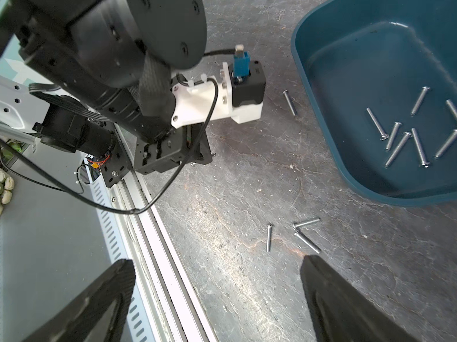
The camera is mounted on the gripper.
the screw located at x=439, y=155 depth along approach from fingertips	13 cm
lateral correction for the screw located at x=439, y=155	right
